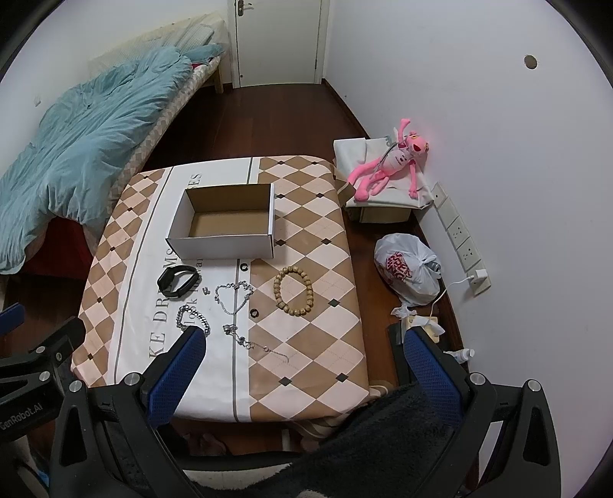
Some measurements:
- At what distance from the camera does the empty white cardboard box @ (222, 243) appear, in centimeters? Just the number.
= 37.1
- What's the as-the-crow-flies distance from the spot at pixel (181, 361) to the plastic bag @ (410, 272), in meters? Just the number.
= 0.765
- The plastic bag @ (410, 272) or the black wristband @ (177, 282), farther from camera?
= plastic bag
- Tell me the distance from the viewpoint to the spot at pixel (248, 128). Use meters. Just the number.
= 1.456
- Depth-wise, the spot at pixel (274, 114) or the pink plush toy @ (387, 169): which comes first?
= pink plush toy @ (387, 169)
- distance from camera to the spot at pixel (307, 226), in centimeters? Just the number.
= 45.9
